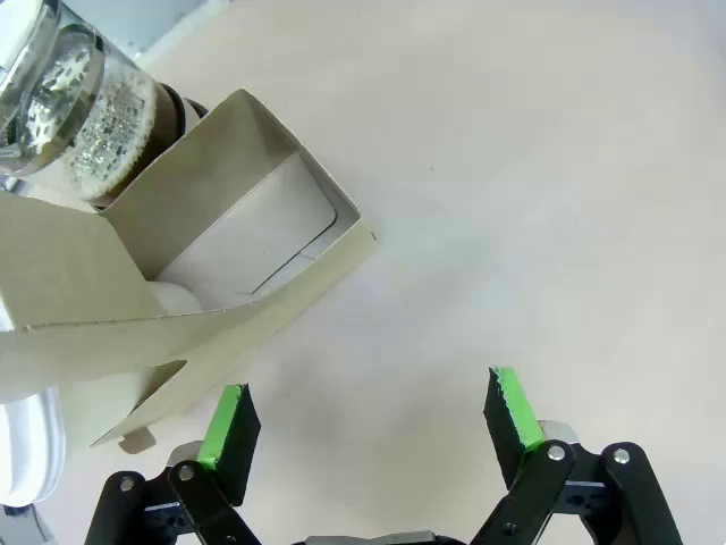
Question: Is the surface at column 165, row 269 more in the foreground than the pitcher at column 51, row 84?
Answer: No

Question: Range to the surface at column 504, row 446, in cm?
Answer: 11.0 centimeters

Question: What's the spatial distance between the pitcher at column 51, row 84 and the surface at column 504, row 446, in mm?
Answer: 219 millimeters

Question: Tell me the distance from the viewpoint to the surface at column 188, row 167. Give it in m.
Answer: 0.207 meters

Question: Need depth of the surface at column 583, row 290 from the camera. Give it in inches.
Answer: 9.0 inches

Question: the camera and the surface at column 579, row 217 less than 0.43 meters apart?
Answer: Yes

